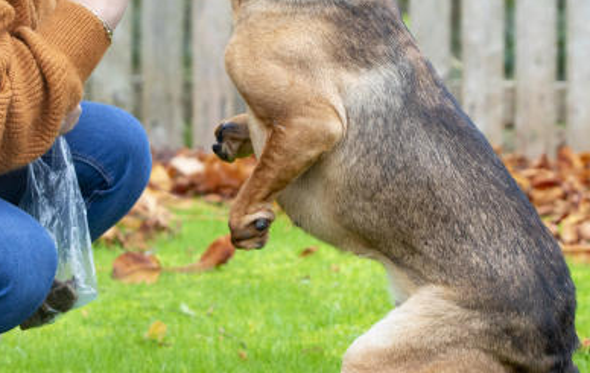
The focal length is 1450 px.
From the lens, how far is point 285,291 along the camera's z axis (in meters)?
5.55

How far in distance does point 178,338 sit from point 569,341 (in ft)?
5.74

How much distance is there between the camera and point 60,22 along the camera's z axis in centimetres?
356

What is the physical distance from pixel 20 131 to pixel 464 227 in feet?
3.67

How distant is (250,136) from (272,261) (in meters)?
2.07

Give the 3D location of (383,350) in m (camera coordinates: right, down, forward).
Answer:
(0.21, 0.39, 3.45)

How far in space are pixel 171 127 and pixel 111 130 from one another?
12.9 ft

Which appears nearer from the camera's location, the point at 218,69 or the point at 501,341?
the point at 501,341

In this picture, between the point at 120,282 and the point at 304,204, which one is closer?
the point at 304,204

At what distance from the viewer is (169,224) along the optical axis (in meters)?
6.48

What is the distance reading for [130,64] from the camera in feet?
26.5

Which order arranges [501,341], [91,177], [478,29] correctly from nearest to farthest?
[501,341], [91,177], [478,29]

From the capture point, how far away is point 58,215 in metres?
4.05

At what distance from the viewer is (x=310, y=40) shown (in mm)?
3687

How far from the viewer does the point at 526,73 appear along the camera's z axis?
8030 millimetres

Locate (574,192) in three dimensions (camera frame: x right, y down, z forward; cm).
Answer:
(134, 3, 701)

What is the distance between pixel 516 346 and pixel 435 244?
31 centimetres

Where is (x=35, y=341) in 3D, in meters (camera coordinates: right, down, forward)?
(-0.90, 0.54, 5.01)

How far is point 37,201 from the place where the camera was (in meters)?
4.04

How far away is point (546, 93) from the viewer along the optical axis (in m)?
8.04

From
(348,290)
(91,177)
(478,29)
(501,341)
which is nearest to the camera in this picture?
(501,341)

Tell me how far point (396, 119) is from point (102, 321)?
74.0 inches

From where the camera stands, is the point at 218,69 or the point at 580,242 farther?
the point at 218,69
